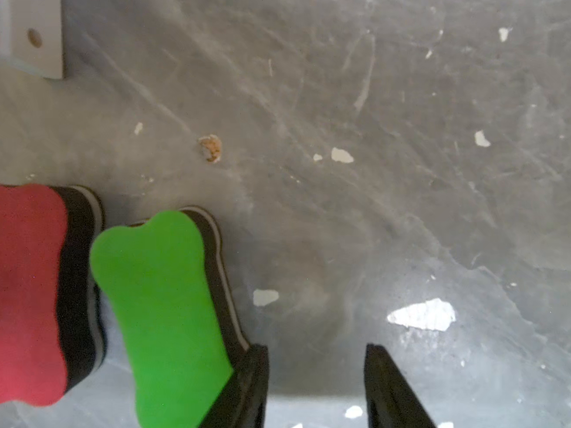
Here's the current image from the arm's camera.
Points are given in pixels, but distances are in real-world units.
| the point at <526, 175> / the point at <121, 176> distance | 16.2 centimeters |
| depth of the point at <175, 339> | 10.6 centimeters |
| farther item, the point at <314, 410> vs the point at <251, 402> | the point at <314, 410> |
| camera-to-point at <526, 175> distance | 10.6 centimeters |
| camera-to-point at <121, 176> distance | 12.3 centimeters |
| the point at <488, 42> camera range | 10.3 centimeters |
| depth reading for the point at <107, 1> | 11.6 centimeters |
